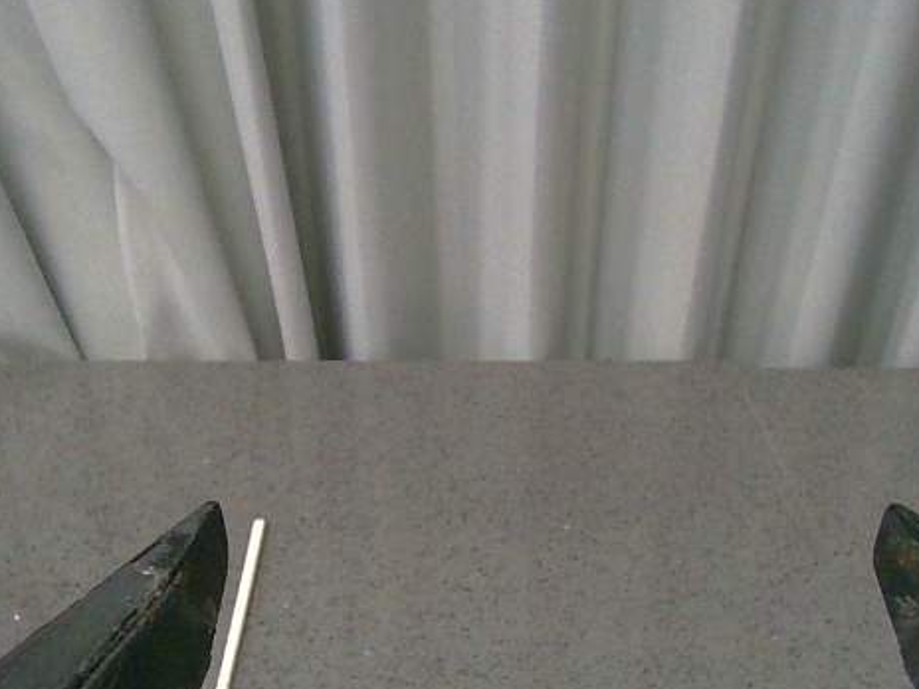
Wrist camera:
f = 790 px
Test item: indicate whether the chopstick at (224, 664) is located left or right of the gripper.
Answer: left
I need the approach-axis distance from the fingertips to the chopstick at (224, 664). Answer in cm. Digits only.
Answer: 20
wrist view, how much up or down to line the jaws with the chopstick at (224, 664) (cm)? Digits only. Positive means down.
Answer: 28
